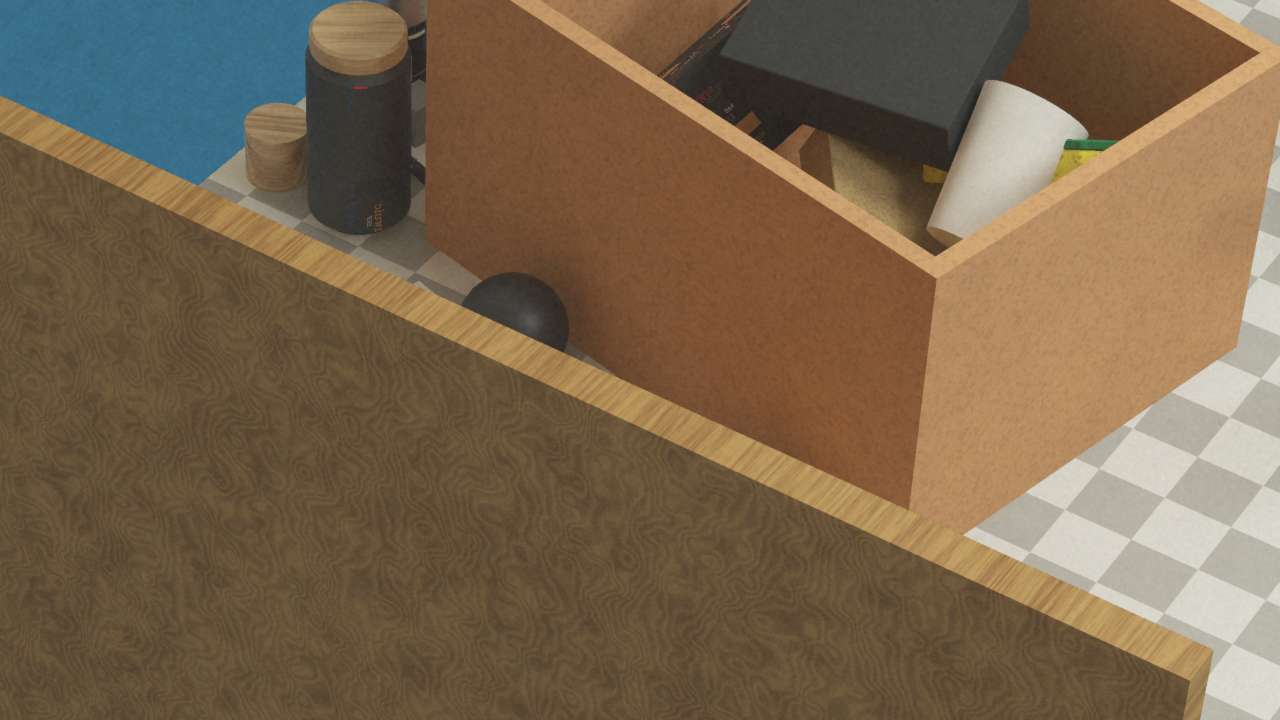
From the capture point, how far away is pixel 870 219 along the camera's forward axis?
6.848 ft

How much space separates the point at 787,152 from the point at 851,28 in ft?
0.713

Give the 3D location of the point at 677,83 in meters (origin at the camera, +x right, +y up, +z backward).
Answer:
(0.022, 0.165, -2.330)

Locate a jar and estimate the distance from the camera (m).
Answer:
(358, 117), 2.338 m

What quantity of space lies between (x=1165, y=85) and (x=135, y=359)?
2.592ft

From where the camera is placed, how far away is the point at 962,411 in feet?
7.049

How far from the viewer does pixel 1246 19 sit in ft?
8.585

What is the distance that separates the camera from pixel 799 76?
2.259m

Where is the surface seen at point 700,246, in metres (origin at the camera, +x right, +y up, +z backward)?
(0.034, 0.064, -2.195)

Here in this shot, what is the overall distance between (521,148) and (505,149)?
0.016m

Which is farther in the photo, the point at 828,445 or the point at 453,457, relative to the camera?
the point at 828,445

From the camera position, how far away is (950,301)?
2076 mm

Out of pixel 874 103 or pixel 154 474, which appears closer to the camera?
pixel 154 474

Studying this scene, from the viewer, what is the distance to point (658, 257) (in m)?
2.230

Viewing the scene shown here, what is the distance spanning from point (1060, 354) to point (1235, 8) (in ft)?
1.684

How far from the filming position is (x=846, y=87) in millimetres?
2251

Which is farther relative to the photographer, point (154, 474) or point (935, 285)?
point (935, 285)

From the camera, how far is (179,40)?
3.901 m
